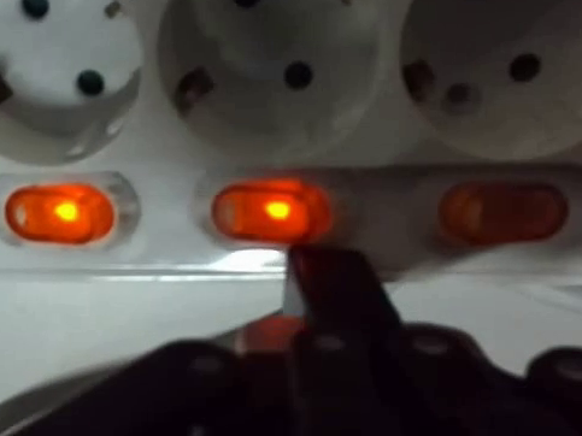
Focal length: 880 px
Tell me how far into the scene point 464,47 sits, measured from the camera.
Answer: 0.161 m.
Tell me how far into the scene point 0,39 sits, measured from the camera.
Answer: 0.164 m.
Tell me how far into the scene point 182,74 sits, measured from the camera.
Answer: 0.160 m.
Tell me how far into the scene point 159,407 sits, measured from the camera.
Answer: 0.109 m.
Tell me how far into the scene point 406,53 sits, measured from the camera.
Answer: 0.160 m.
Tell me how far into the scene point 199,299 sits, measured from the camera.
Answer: 0.231 m.
